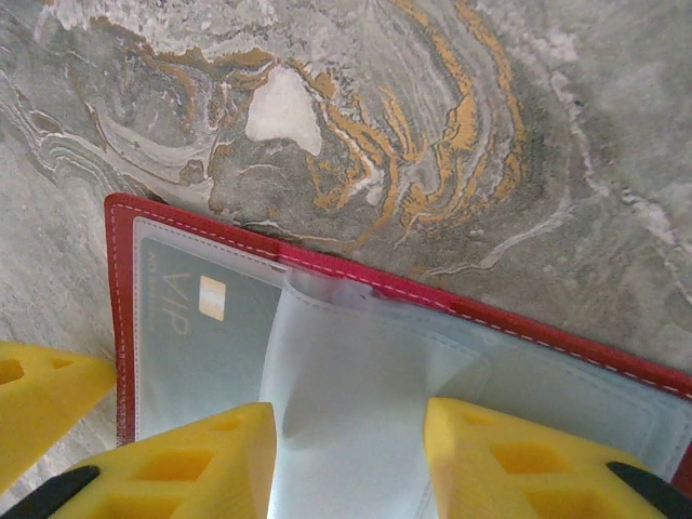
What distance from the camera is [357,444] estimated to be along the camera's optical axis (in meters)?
0.101

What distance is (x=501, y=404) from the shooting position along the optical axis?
3.34 inches

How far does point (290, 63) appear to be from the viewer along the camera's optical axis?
3.69 inches

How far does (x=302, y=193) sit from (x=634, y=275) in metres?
0.069

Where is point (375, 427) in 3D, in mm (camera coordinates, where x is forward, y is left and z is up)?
(97, -7, -39)

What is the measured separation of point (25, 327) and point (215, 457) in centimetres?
16.0

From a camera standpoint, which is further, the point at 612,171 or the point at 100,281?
the point at 100,281

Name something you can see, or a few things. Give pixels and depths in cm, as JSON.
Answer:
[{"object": "sleeve", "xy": [357, 378], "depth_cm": 9.4}]

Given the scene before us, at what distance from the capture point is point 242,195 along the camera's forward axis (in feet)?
0.356

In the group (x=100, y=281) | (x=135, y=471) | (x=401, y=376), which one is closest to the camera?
(x=135, y=471)

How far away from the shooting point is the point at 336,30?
0.087 meters

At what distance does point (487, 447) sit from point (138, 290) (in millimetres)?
103

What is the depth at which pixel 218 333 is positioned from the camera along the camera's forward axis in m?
0.113

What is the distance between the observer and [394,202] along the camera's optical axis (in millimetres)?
91

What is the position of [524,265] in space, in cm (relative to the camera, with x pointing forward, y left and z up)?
(8.2, -3.4, -0.1)

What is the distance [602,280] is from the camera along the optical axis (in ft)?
0.251

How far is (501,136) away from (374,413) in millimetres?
64

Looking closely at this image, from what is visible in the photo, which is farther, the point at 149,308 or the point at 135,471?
the point at 149,308
